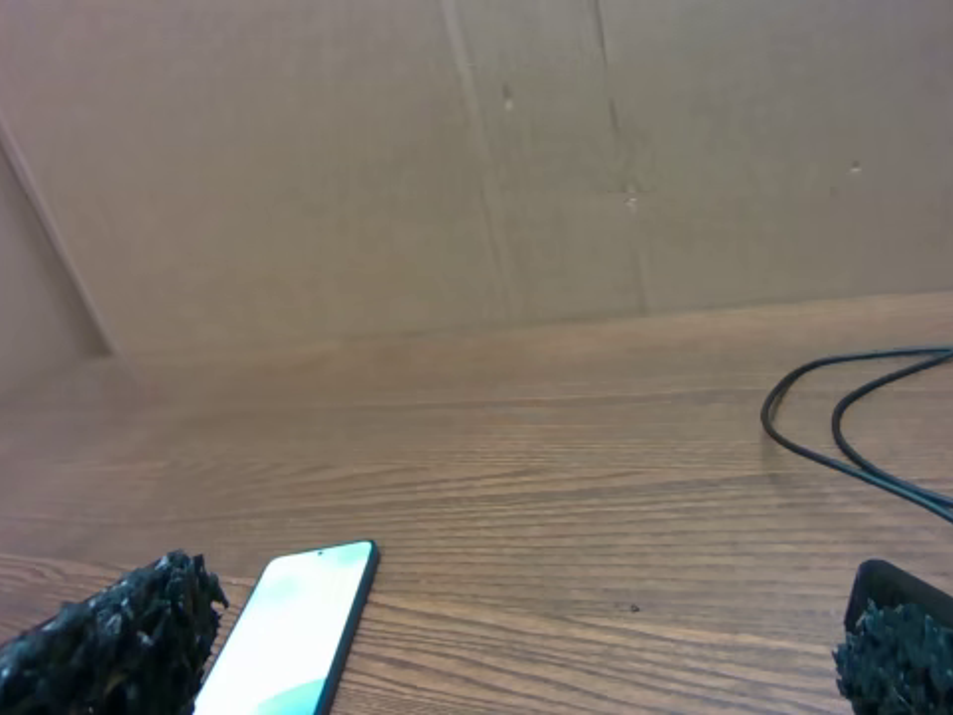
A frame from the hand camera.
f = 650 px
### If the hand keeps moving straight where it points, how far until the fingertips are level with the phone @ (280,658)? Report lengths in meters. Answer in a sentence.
The remaining forward travel before the fingers are even with the phone @ (280,658) is 0.167 meters.

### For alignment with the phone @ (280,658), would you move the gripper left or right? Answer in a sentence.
With respect to the fingers, the phone @ (280,658) is located on the left.

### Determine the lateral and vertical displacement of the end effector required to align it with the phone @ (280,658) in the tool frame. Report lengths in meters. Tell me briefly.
Go 0.136 meters left and 0.214 meters down.

